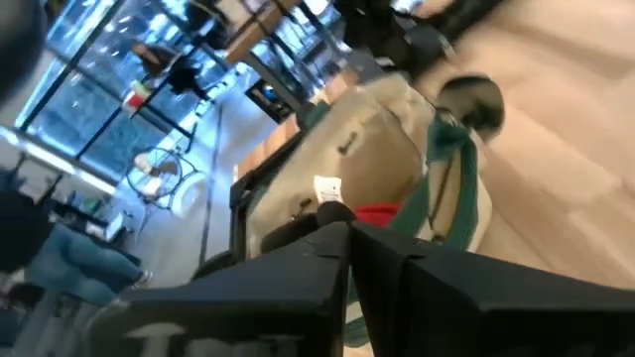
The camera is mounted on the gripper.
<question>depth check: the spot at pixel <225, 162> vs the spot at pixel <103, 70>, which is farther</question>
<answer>The spot at pixel <103, 70>.</answer>
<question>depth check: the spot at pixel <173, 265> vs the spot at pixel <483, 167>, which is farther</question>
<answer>The spot at pixel <173, 265>.</answer>
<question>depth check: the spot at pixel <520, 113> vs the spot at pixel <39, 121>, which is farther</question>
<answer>The spot at pixel <39, 121>.</answer>
